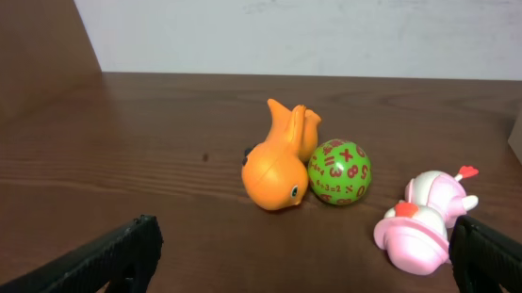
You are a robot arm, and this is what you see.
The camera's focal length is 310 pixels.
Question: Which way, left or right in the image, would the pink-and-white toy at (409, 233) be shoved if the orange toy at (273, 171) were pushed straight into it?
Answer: Right.

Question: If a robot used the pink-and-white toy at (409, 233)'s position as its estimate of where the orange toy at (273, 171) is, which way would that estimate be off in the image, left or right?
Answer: Right.

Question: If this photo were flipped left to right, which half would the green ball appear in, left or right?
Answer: Left.

